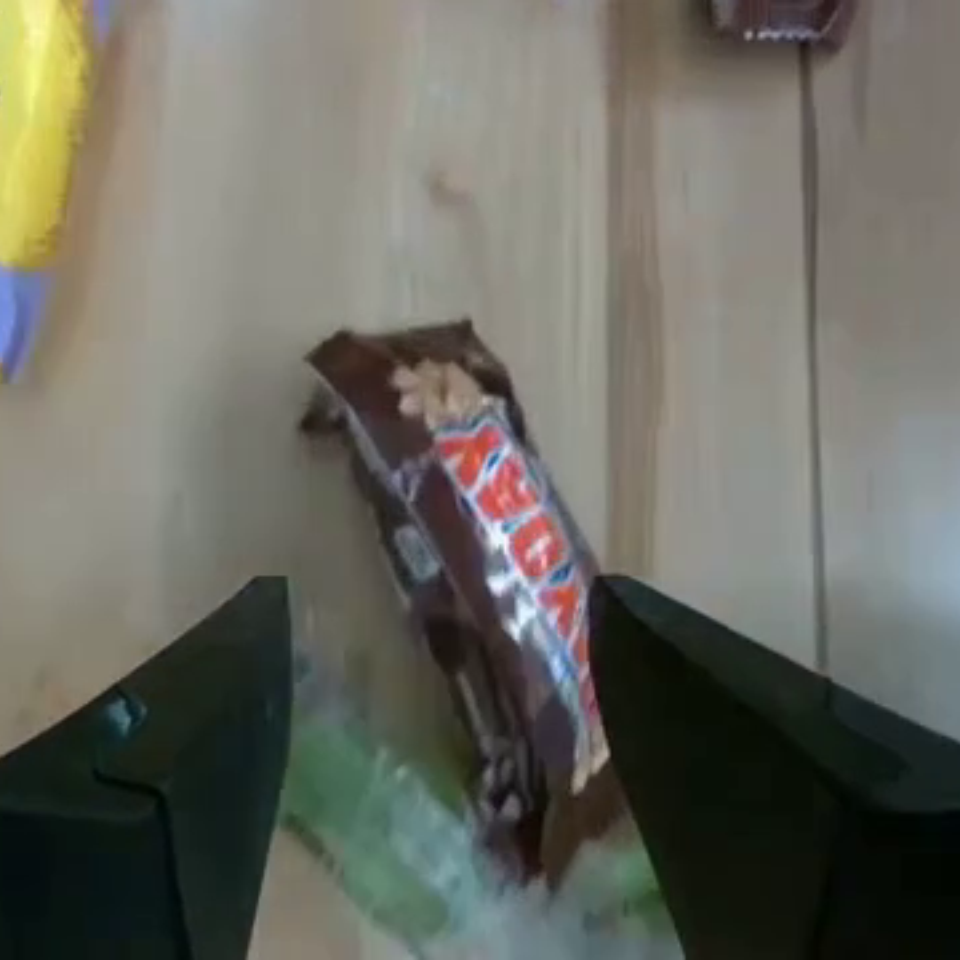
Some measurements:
- Is the closest approach of the TCP's axis to the single brown bar at (500, 609) within 3.1 cm?
- Yep
- Does the TCP fall short of the single brown bar at (500, 609) after 1.2 cm along its heading?
- Yep
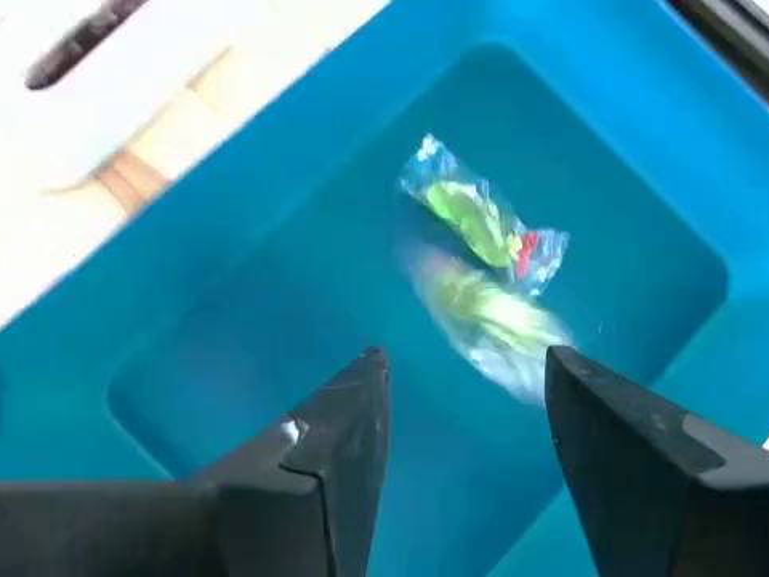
- Is the closest approach of the TCP's axis to the blue bin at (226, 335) within 5 cm?
- Nope
- Does the TCP fall short of the blue bin after 6 cm along its heading?
- Yep
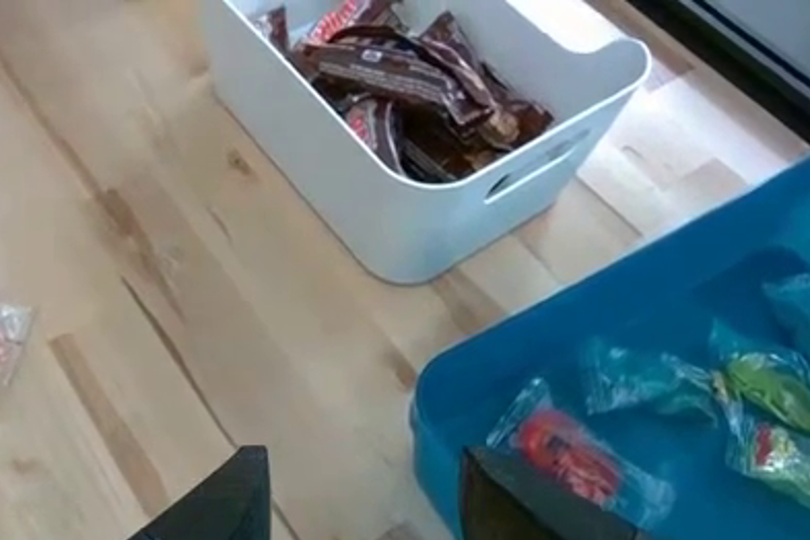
- Does the TCP fall short of the blue bin at (734, 268) after 11 cm along its heading?
- Yep
